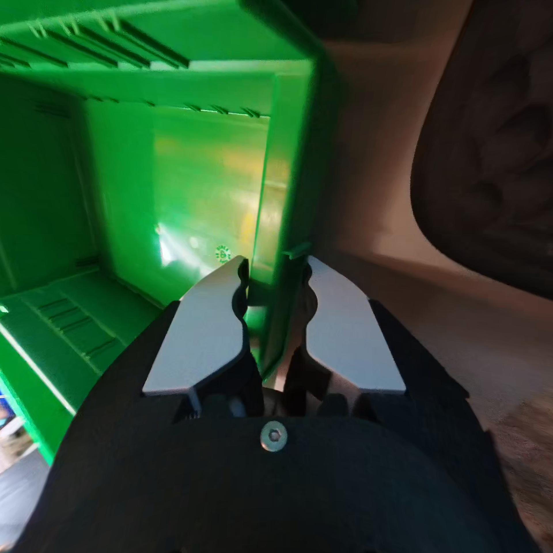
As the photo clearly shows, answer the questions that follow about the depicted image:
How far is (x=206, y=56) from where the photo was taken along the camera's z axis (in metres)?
0.076

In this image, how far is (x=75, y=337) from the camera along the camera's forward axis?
0.659ft

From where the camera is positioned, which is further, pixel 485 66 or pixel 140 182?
pixel 140 182

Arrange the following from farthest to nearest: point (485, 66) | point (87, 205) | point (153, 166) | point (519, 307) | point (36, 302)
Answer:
1. point (87, 205)
2. point (36, 302)
3. point (153, 166)
4. point (519, 307)
5. point (485, 66)

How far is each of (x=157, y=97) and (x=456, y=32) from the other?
0.490 ft

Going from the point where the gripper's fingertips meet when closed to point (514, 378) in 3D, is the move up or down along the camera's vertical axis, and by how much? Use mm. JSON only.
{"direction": "down", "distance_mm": 57}

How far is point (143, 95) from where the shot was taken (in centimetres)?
14.3

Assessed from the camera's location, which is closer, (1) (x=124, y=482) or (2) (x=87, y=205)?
(1) (x=124, y=482)

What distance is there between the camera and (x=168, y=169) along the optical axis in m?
0.177

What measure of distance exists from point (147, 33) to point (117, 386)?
102mm

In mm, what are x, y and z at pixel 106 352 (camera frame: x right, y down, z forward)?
(-141, 63, 192)

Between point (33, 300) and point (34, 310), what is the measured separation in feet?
0.062

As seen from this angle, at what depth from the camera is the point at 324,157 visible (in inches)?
3.76

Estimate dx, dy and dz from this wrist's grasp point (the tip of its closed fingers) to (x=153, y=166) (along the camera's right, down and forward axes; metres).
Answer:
(-0.098, -0.078, 0.041)

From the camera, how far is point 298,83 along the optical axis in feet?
0.230

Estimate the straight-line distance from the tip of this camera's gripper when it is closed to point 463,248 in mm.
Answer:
91

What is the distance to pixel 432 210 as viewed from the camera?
0.094 metres

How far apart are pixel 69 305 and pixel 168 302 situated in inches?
3.77

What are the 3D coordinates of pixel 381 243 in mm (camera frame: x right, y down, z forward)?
(55, -17, 121)

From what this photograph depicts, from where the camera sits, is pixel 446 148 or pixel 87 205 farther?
pixel 87 205

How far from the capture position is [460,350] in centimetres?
11.7

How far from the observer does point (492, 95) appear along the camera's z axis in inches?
2.91

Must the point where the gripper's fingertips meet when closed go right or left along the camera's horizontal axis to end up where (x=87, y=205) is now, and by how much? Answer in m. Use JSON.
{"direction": "left", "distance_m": 0.213}

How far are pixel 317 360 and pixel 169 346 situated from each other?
0.153 ft

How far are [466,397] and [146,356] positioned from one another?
0.153 metres

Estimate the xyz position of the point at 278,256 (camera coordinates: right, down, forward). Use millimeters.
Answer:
(1, -9, 98)

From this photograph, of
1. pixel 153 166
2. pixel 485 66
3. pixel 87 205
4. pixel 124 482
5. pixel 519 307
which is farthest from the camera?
pixel 87 205
